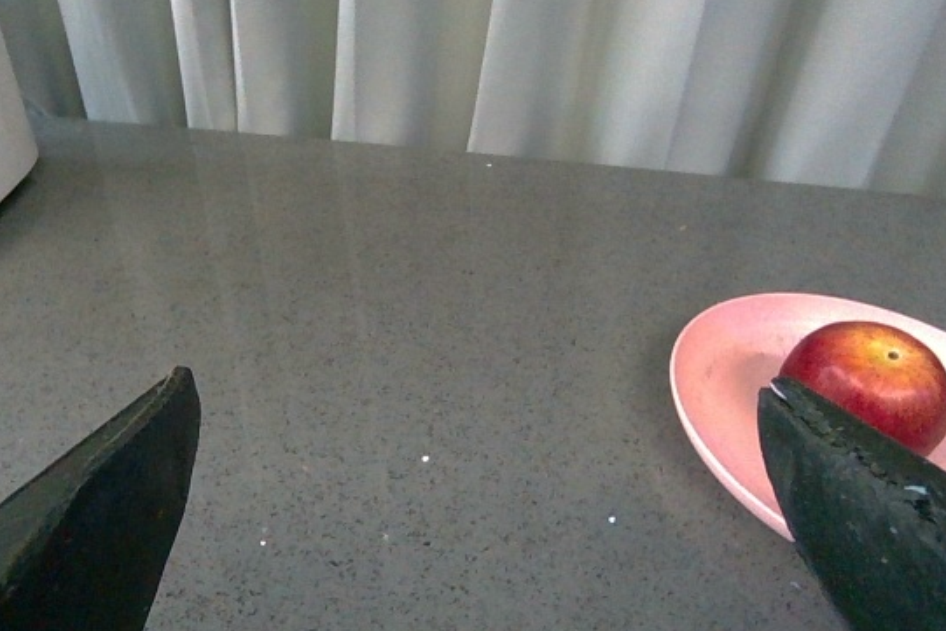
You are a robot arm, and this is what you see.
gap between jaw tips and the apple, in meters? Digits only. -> 0.350
